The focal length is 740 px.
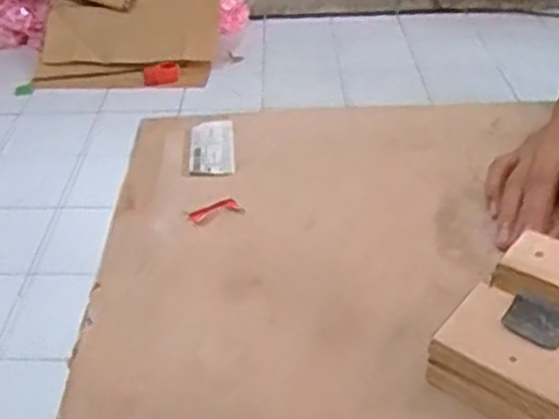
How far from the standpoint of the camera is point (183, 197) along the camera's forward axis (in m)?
0.601

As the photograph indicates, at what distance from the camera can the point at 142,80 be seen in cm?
287.1

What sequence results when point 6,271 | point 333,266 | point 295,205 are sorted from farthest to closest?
point 6,271 > point 295,205 > point 333,266

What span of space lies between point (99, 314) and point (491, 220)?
11.52 inches

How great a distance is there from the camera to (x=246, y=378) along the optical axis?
1.436 feet

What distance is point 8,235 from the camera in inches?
82.82

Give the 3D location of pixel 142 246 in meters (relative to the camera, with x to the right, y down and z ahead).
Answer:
(-0.102, 0.027, 0.544)

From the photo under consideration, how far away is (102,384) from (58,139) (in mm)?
2182

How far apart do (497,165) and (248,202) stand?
0.195 metres

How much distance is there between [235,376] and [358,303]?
101mm

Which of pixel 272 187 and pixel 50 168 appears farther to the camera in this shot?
pixel 50 168

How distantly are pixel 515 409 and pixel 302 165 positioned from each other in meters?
0.294

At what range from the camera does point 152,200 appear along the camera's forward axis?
0.602 meters

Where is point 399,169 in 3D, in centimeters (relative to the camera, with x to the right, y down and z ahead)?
(9.9, -3.4, 62.9)

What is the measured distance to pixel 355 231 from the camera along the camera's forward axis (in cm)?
56.0

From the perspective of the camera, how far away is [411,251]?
21.32 inches

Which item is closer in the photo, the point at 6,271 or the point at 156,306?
the point at 156,306

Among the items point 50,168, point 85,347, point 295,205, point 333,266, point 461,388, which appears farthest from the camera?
point 50,168

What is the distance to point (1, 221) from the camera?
7.109 feet

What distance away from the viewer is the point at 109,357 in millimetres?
452

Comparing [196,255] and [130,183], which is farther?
[130,183]

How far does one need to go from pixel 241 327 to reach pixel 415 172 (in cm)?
22.9

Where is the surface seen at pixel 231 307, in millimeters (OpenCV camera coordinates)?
(-32, 64, 487)
